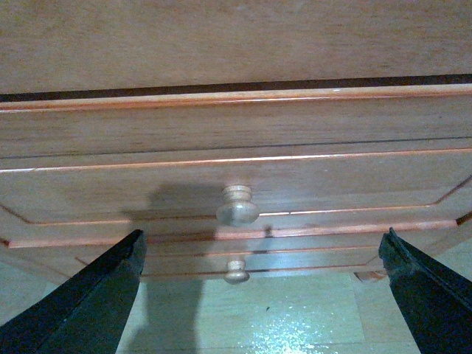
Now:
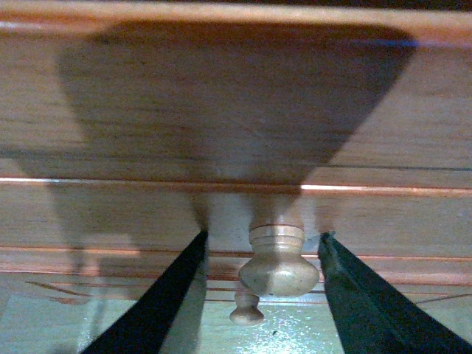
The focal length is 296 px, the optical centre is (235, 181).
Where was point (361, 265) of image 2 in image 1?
on the gripper
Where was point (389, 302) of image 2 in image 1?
on the gripper
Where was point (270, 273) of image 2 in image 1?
[234, 207]
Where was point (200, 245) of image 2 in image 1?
on the gripper
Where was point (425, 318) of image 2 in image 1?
on the gripper
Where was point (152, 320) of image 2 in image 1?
on the gripper
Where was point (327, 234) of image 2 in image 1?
on the gripper
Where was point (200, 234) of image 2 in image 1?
on the gripper
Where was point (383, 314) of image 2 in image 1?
on the gripper
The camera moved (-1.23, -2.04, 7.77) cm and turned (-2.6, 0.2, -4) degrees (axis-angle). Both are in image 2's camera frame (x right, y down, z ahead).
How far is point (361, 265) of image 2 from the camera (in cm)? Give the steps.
Match in image 1: it moves with the camera, so can't triangulate
Estimated depth ≈ 7.8 cm
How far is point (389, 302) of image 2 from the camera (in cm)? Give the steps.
Match in image 1: it moves with the camera, so can't triangulate
Estimated depth ≈ 6.7 cm
